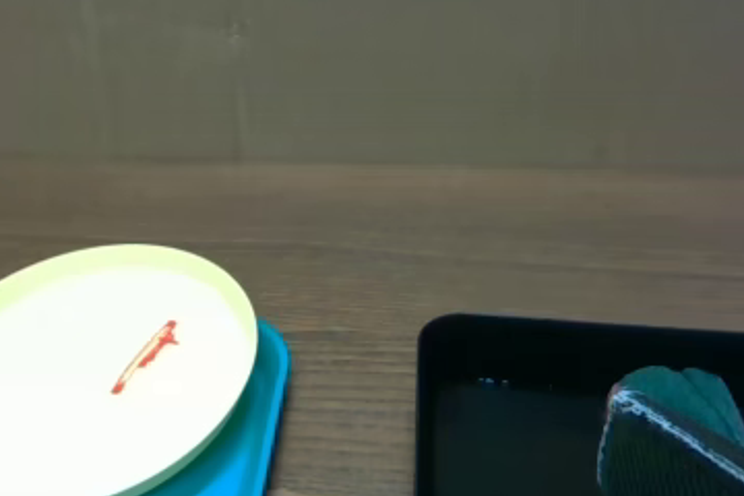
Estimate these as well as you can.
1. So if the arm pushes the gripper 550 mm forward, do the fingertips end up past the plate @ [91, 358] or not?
yes
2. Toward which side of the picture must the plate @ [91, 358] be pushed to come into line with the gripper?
right
